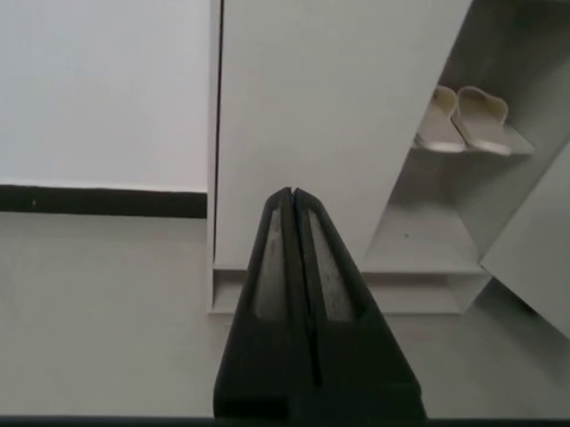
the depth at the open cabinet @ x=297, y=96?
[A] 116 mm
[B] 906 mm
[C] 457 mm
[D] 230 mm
C
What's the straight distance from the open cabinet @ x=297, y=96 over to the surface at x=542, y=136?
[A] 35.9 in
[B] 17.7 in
B
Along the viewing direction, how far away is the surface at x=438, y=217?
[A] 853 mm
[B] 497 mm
A
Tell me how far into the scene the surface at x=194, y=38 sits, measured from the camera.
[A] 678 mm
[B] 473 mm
A
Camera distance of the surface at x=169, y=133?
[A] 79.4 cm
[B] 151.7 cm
A
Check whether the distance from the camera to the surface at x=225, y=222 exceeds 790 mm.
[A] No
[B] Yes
A
